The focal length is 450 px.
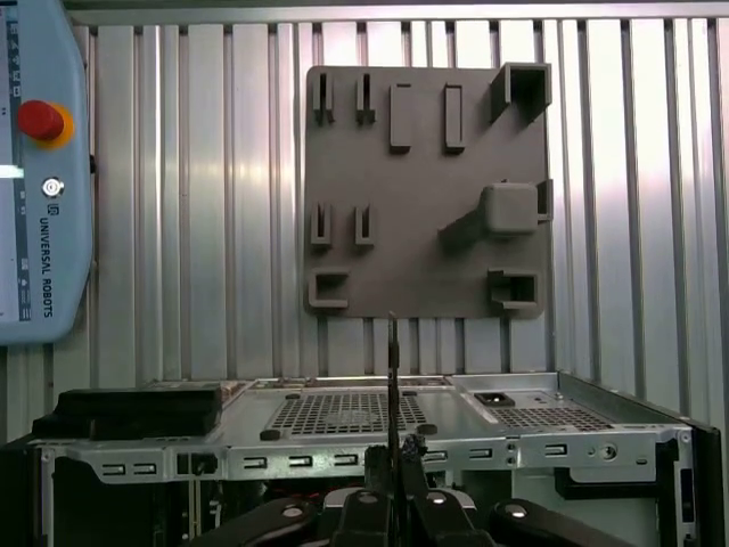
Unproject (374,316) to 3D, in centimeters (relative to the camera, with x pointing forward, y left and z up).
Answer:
(38.6, -1.0, -3.1)

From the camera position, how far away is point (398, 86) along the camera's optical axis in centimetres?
38.1

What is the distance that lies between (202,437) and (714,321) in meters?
0.43

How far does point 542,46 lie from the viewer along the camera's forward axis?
0.40 m

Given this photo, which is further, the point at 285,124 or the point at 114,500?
the point at 285,124

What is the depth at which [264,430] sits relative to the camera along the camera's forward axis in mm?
240

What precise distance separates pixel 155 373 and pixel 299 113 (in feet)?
0.84

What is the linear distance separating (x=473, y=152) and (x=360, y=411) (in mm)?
241

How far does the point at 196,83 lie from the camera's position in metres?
0.39

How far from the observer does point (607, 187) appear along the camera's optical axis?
395 millimetres

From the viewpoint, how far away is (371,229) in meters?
0.36

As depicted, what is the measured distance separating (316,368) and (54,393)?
22.5 cm

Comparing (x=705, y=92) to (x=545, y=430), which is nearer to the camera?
(x=545, y=430)

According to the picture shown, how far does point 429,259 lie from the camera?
1.273 ft

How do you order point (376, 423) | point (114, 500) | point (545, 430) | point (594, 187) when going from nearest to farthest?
point (545, 430) < point (376, 423) < point (114, 500) < point (594, 187)

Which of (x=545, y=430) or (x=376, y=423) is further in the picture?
(x=376, y=423)

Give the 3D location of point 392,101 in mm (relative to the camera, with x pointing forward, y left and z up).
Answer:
(379, -25, 149)

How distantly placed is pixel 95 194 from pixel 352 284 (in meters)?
0.24

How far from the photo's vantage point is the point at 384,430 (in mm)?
241

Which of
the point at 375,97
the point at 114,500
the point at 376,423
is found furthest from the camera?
the point at 375,97

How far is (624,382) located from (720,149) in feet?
0.74

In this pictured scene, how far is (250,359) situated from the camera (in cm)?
38.5

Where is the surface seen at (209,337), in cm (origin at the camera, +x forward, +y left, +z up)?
(38.5, 13.1, -5.0)
